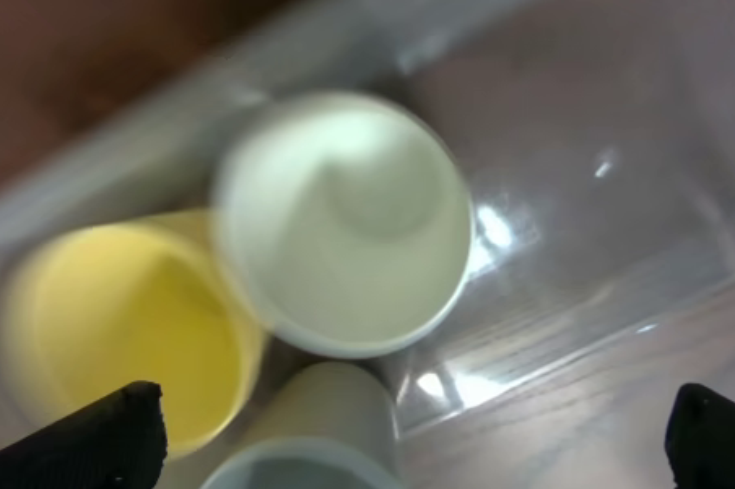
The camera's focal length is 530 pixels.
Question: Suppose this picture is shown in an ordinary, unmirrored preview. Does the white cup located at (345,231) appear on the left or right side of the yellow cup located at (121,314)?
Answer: right

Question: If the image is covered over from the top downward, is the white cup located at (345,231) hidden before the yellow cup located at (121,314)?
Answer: yes

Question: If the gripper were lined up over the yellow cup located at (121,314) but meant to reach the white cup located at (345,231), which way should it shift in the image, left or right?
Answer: right

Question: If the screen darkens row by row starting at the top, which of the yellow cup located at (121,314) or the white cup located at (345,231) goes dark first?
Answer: the white cup

